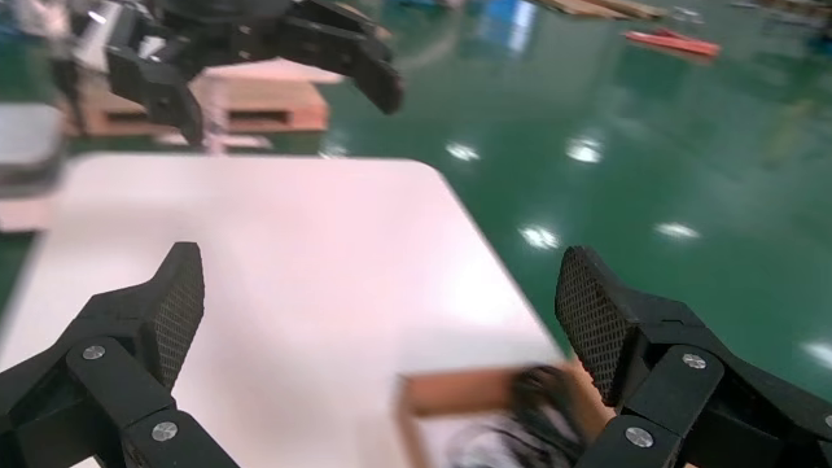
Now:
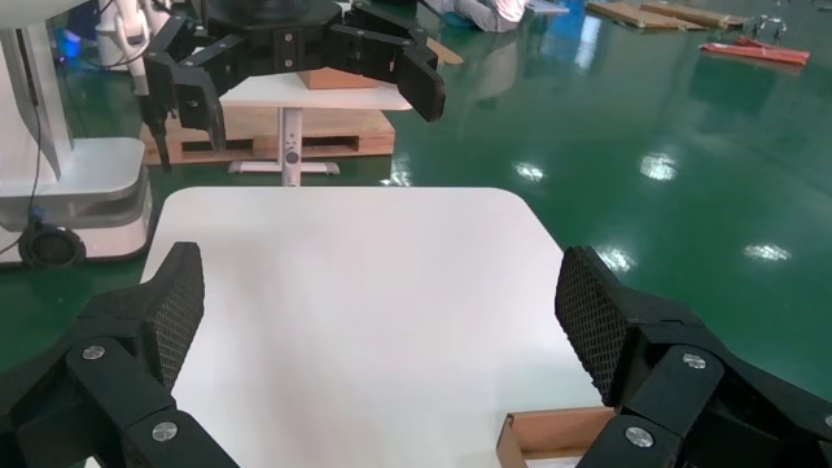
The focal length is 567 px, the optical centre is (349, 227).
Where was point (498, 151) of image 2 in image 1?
[431, 130]
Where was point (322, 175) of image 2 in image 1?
[251, 149]
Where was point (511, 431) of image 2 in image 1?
[406, 392]
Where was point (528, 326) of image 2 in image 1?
[435, 293]
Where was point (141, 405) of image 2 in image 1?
on the gripper
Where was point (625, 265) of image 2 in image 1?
[548, 242]
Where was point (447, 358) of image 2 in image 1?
[353, 325]
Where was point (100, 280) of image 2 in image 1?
[13, 254]
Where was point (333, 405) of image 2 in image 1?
[234, 372]
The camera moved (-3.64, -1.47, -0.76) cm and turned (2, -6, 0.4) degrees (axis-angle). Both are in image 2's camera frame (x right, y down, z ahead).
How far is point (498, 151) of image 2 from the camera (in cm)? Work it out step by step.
Same point in image 1: (431, 130)
Lens distortion: small
Without the rotation = (431, 130) rotated by (-2, 6, -0.4) degrees = (492, 148)
Parallax in x = 492 - 498 = -6 px, too small to triangulate
Estimated depth ≈ 246.1 cm
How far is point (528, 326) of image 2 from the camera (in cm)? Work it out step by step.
Same point in image 1: (435, 293)
Lens distortion: small
Without the rotation = (435, 293) rotated by (-2, 6, -0.4) degrees = (498, 314)
Parallax in x = 498 - 528 = -30 px
Pixels from centre = 498 - 349 = 149 px
Depth = (focal length · move right - pixels from centre · move ahead) / parallax = (567 · (-3.64) - 149 · (-0.76)) / (-30) = (-2063.88 - (-113.24)) / (-30) = -1950.64 / (-30) = 65.0 cm
